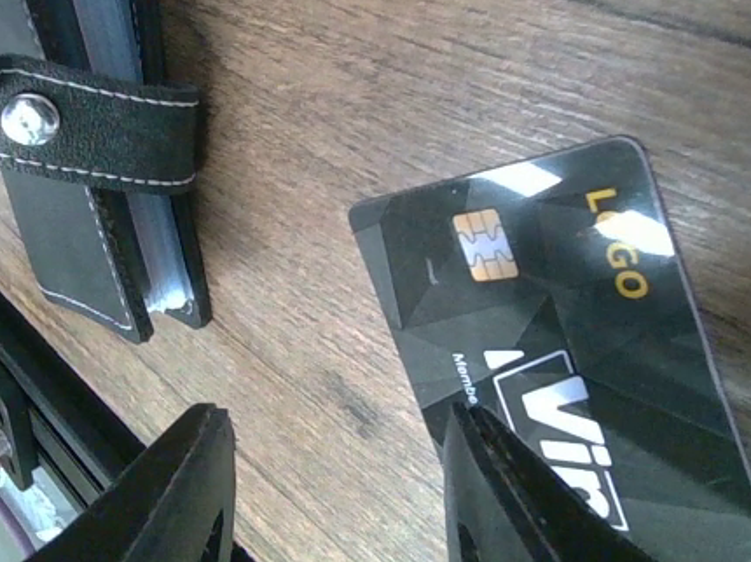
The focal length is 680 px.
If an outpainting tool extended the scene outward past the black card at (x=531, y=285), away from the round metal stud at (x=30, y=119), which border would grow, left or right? Right.
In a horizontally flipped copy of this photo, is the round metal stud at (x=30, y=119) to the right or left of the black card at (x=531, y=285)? Right.
